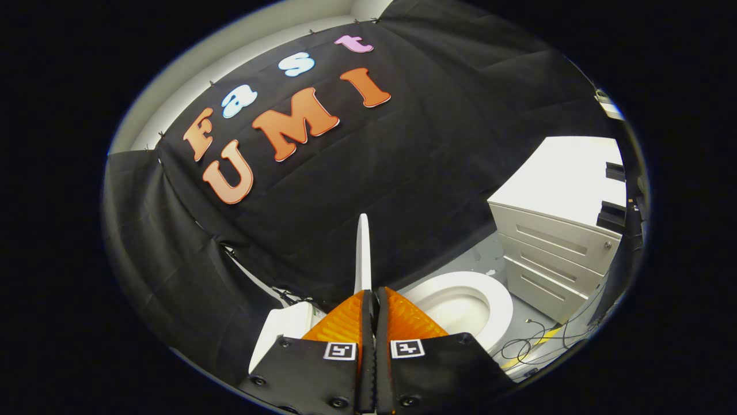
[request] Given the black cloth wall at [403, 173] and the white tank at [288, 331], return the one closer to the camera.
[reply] The white tank
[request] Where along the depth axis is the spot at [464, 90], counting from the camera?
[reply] 78.9 cm
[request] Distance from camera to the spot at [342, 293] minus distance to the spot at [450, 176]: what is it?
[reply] 25.0 cm
